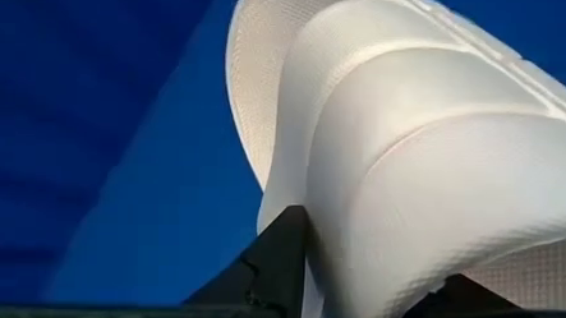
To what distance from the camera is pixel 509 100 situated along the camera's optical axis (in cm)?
9.0

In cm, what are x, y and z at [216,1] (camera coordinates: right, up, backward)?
(-3.7, 8.7, -22.6)

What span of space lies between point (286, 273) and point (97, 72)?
5.91 inches

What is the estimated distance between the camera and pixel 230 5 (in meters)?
0.224

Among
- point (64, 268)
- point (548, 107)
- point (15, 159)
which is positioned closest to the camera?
point (548, 107)

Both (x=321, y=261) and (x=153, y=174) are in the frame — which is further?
(x=153, y=174)

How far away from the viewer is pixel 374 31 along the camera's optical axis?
0.360ft

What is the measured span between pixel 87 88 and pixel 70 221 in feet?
0.224

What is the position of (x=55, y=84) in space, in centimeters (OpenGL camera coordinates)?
(-9.1, 3.0, -16.4)

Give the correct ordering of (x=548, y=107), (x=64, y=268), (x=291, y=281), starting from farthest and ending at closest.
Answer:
(x=64, y=268)
(x=548, y=107)
(x=291, y=281)

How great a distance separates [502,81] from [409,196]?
0.040 meters

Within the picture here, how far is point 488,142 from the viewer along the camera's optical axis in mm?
80

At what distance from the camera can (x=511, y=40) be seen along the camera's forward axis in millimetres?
189

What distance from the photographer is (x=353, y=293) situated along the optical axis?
3.06 inches

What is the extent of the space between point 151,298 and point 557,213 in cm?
17.2

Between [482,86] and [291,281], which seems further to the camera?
[482,86]

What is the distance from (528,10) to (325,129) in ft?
0.485

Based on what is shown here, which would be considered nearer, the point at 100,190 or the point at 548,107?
the point at 548,107

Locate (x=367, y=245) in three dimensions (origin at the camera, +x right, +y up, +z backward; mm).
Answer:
(16, -17, -80)

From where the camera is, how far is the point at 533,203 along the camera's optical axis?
0.071 meters

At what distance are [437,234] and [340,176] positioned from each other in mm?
28

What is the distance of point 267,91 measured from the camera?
0.153m

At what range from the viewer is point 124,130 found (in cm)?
20.9
